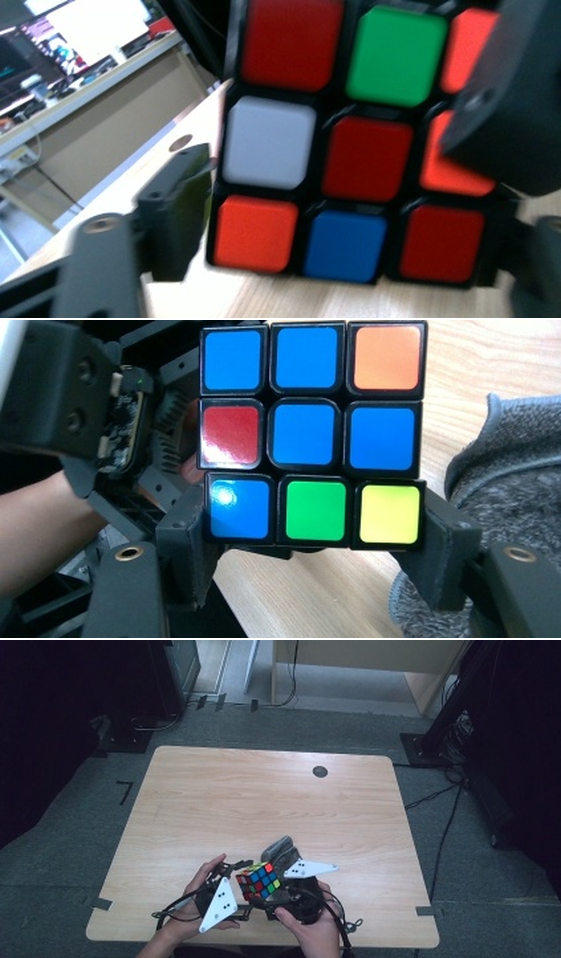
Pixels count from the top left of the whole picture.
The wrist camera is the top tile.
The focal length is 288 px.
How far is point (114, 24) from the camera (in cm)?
166.8
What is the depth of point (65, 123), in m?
1.293
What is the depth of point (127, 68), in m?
1.467
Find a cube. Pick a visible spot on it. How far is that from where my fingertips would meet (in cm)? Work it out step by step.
Where the fingertips would meet: at (305, 164), depth ≈ 11.2 cm
Cube: at (278, 144), depth ≈ 8.1 cm
Ahead = object depth - fingertip depth = 8.1 - 11.2 = -3.1 cm
Right of the fingertips ≈ -1.0 cm
Down from the fingertips ≈ -0.6 cm
Total distance = √(ahead² + right² + down²) = √((-3.1)² + (-1.0)² + (-0.6)²) = 3.3 cm
